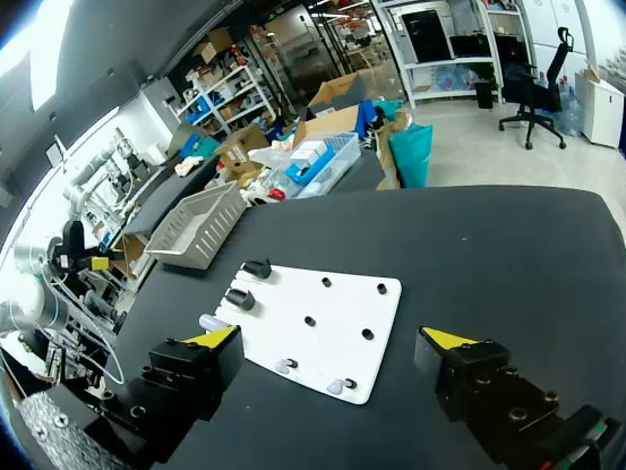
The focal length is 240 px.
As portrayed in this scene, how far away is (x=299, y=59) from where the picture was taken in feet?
10.32

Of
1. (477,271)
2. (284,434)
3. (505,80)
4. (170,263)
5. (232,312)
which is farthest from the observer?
(505,80)

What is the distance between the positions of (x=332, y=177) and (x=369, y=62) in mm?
3717

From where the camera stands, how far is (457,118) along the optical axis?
76.21 inches

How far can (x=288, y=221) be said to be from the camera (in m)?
0.50

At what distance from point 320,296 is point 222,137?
15.073 ft

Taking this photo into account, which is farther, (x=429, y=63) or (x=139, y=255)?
(x=139, y=255)

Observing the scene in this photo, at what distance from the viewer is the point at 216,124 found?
387.7cm

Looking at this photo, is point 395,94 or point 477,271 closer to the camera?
point 477,271

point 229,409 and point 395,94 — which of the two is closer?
point 229,409

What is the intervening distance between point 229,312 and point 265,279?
0.288 ft

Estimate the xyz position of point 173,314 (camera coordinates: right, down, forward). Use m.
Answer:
(-0.328, 0.180, 0.468)

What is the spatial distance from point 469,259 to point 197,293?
0.52 metres

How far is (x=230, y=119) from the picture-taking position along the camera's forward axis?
3.63 metres

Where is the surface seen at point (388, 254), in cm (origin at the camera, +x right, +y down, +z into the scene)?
(10.7, 2.7, 32.5)

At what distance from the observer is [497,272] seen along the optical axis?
22.5 cm

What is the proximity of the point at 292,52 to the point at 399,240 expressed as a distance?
4056mm

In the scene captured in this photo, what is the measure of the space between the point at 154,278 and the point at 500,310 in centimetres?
87.0

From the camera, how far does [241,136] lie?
265.9 cm

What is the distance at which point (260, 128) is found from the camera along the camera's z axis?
305.6 centimetres

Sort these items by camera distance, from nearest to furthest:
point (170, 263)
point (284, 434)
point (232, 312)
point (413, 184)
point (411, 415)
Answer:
point (411, 415)
point (284, 434)
point (232, 312)
point (170, 263)
point (413, 184)

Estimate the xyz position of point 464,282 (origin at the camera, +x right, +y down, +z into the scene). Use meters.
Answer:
(0.182, 0.057, 0.242)

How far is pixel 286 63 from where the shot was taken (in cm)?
315.7
